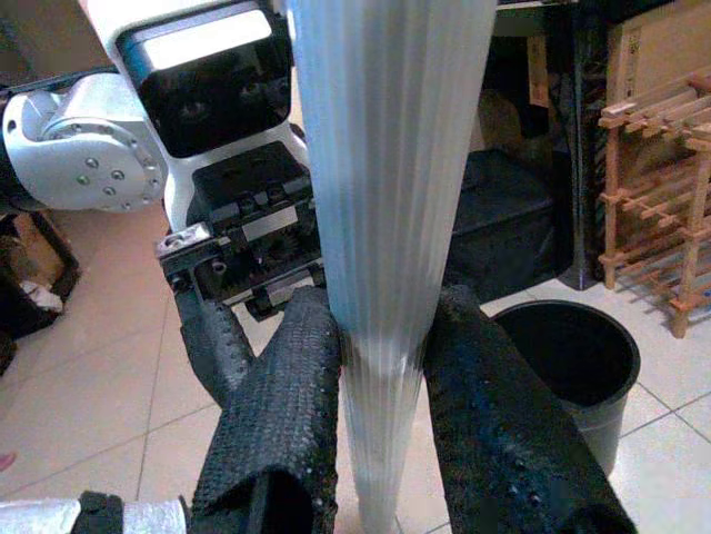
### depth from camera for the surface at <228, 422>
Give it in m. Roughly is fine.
0.06 meters

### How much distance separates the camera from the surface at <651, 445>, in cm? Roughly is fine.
83 centimeters

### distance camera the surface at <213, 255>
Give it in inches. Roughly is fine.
7 inches

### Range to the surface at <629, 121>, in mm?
899 millimeters

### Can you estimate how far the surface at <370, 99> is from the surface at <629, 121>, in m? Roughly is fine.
1.03 meters

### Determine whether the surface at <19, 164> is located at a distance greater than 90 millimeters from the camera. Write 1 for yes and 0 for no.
1

